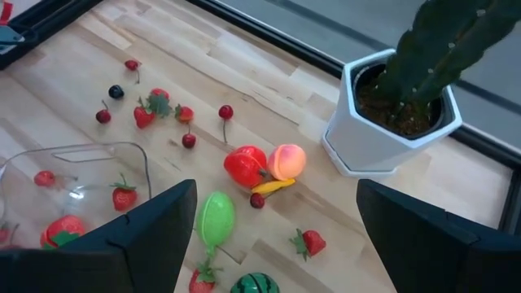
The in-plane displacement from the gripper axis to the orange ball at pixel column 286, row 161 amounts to 29 mm to the right and 102 mm down.
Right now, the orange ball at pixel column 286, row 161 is 275 mm from the gripper tips.
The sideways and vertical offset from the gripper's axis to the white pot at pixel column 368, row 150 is 127 mm to the right and 70 mm down.
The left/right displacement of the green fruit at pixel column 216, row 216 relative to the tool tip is 67 mm to the left.
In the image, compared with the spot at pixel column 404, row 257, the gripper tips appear higher.
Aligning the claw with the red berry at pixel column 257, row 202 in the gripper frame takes 13 mm to the left and 156 mm down.
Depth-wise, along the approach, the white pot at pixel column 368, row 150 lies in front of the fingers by 214 mm.
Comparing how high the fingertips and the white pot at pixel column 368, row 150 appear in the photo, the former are lower.
